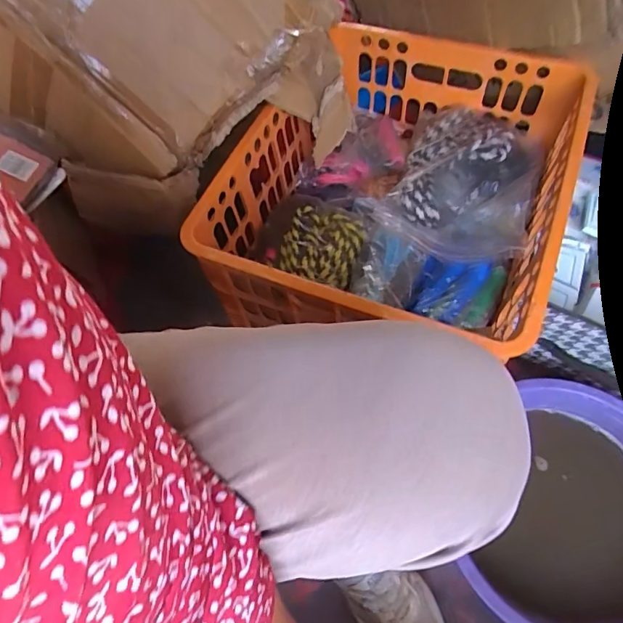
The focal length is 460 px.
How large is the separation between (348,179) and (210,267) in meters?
0.29

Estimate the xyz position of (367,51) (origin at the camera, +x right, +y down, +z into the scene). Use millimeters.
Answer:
(89, -412, 732)

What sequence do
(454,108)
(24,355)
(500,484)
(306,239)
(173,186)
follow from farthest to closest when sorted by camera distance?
(454,108) → (306,239) → (173,186) → (500,484) → (24,355)

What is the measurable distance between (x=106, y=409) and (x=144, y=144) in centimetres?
53.2

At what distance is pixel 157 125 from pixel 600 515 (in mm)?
743

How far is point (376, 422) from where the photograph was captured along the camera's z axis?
21.3cm

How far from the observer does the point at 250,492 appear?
0.24 m

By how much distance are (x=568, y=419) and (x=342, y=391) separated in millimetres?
521

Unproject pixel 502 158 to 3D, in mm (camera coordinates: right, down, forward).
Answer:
(264, -212, 639)

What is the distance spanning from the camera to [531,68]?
64.1 centimetres

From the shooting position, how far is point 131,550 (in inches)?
5.91

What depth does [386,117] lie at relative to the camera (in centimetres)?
79.2

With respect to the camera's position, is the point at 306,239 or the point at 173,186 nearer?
the point at 173,186

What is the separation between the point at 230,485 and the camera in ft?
0.79

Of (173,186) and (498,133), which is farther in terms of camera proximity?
(498,133)

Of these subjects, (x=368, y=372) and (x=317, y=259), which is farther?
(x=317, y=259)

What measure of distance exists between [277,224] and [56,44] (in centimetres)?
34.9

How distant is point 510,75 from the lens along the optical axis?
25.95 inches

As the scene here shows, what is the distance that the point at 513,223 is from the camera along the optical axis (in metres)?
0.63

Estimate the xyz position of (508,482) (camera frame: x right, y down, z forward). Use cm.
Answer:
(9.4, 8.1, 22.0)

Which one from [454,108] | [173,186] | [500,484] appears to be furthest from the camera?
[454,108]

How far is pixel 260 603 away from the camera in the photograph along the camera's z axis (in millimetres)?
243

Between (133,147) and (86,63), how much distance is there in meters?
0.10
